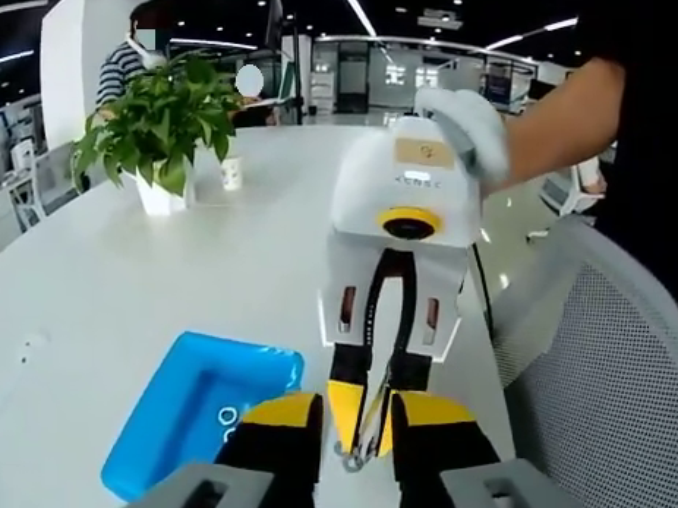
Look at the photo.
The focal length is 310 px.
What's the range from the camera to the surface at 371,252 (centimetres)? 17.7 cm
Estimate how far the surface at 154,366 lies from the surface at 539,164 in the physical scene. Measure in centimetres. 42.8 cm
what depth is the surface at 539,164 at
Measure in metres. 0.217 m
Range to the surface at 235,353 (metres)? 0.250 m
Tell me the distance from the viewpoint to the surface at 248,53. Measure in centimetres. 484.6 cm
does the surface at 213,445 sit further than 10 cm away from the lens yep
